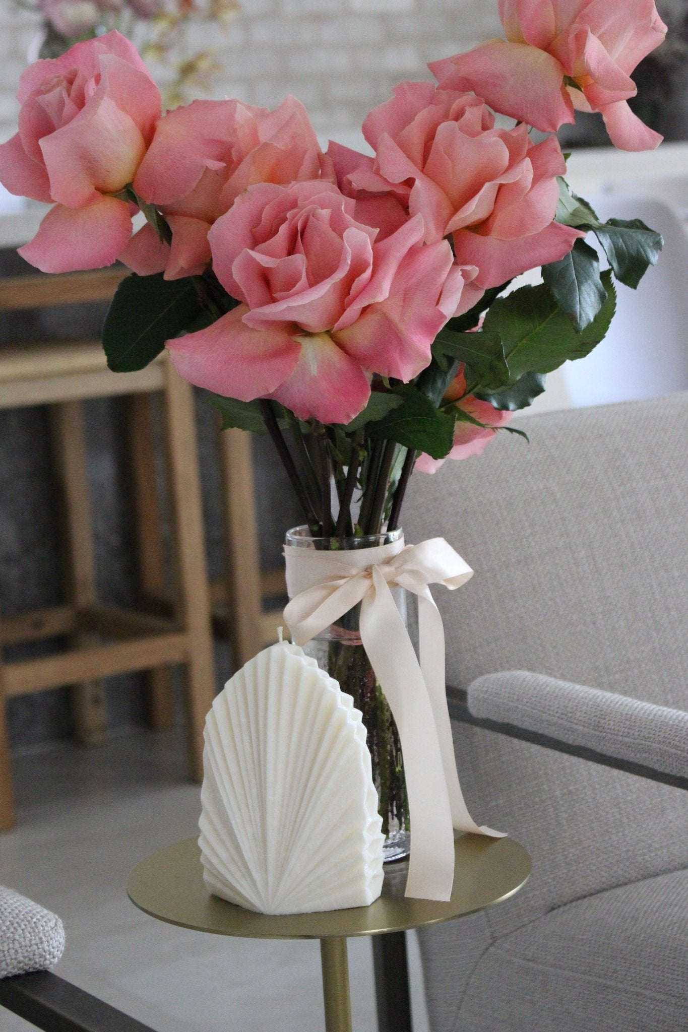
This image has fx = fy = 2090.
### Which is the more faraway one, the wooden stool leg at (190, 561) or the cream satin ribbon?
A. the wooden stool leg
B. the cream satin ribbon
A. the wooden stool leg

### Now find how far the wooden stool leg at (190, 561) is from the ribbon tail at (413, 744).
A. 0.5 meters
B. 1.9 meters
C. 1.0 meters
B. 1.9 meters

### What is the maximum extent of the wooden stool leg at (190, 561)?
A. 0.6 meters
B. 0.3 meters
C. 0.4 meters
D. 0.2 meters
A. 0.6 meters

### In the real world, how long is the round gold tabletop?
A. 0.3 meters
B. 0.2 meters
B. 0.2 meters

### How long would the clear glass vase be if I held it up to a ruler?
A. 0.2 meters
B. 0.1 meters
A. 0.2 meters

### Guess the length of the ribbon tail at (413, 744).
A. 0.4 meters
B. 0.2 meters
B. 0.2 meters

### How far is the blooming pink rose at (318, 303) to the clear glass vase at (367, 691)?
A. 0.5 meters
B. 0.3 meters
B. 0.3 meters

